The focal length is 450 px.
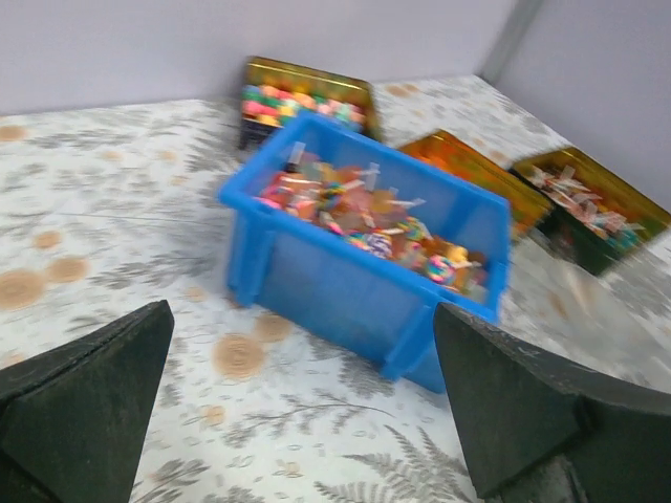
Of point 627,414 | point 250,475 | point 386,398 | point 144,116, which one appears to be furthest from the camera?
point 144,116

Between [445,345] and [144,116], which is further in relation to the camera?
[144,116]

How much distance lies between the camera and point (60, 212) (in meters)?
0.40

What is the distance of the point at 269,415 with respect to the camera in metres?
0.33

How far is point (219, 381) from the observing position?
0.33m

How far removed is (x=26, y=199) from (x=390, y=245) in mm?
337

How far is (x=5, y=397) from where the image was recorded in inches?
2.64

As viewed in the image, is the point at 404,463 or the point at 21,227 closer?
the point at 404,463

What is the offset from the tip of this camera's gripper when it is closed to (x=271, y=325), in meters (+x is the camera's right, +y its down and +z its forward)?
(-0.043, 0.042, 0.231)

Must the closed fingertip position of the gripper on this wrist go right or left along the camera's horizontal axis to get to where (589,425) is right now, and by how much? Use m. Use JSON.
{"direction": "right", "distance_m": 0.051}

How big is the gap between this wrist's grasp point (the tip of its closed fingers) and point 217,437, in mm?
202

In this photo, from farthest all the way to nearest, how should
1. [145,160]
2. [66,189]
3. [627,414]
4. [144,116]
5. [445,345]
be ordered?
[144,116], [145,160], [66,189], [445,345], [627,414]

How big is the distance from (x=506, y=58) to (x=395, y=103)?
1.025 feet

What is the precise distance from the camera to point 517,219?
0.54 meters

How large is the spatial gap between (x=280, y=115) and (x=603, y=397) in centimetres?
56.0

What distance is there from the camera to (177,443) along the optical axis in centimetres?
29.3

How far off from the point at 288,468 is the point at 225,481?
43 mm

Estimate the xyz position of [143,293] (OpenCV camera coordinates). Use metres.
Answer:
(-0.160, 0.035, 0.364)

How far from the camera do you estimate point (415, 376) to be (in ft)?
1.22

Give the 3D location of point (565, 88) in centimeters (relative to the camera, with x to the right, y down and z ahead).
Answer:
(41.1, -29.2, 83.4)

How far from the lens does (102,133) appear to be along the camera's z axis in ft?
1.60

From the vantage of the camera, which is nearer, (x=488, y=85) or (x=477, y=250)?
(x=477, y=250)

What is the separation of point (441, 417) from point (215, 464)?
182 millimetres

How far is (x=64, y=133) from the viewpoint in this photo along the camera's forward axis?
1.543ft

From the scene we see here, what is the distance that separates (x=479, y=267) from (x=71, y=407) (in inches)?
15.54

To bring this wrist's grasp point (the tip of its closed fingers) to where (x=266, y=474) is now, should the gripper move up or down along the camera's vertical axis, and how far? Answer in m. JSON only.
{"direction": "down", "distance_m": 0.130}

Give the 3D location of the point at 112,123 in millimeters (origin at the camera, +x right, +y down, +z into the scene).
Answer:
(-259, -149, 507)
